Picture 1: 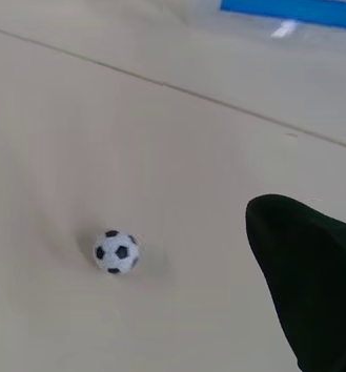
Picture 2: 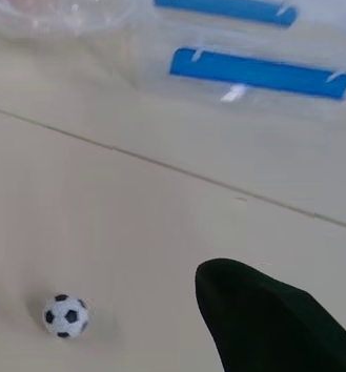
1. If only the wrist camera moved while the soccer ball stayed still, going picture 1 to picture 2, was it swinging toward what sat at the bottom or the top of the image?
The top
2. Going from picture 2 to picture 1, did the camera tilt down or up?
Down
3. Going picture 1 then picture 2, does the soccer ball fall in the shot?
Yes
